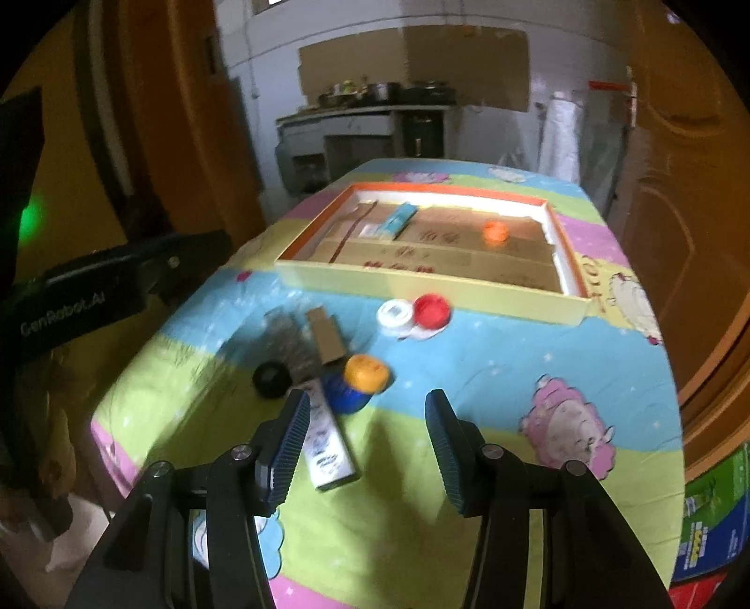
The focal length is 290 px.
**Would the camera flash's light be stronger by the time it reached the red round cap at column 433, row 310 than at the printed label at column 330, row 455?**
No.

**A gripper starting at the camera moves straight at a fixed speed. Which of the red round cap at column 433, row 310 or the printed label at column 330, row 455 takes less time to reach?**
The printed label.

